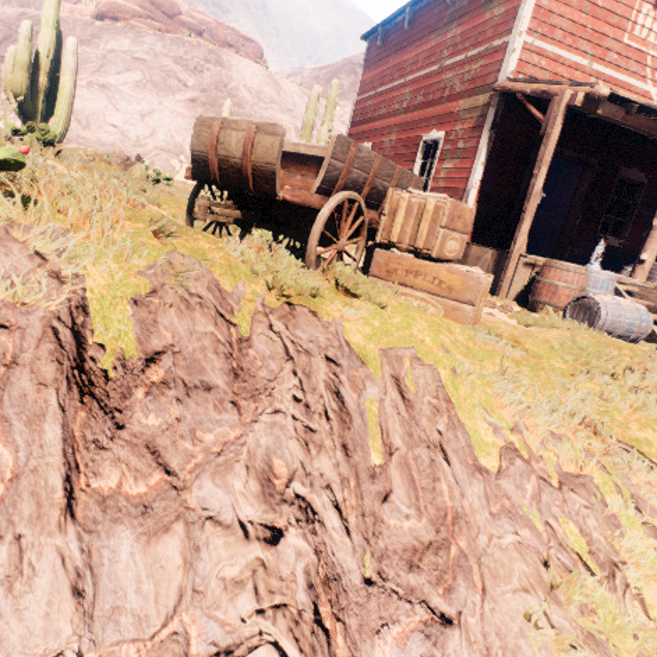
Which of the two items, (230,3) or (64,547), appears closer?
(64,547)

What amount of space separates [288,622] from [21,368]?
1318mm

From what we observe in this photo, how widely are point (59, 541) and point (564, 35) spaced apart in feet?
37.7

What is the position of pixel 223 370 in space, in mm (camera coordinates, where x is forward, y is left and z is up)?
(2133, 513, -197)

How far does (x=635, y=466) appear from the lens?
3347 millimetres

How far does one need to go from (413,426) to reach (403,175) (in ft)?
13.5

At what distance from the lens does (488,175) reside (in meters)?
9.47

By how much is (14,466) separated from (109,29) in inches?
1804

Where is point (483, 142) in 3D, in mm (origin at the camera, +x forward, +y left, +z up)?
(9222, -3114, 3813)

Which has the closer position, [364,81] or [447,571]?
[447,571]

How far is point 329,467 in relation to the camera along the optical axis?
2124 millimetres

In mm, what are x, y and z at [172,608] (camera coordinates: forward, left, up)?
(1531, 536, -943)

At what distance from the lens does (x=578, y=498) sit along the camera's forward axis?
2.99m

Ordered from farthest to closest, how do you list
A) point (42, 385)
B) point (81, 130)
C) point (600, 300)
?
1. point (81, 130)
2. point (600, 300)
3. point (42, 385)

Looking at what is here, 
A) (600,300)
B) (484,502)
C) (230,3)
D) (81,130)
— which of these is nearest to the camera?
(484,502)

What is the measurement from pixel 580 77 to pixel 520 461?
9704mm

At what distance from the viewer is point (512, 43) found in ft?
28.7

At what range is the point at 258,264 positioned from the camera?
2934mm

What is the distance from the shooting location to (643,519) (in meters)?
2.98

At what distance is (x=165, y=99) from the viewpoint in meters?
32.5

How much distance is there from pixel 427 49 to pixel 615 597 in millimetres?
12718

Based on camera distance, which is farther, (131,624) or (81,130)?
(81,130)

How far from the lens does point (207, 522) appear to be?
1.75 metres
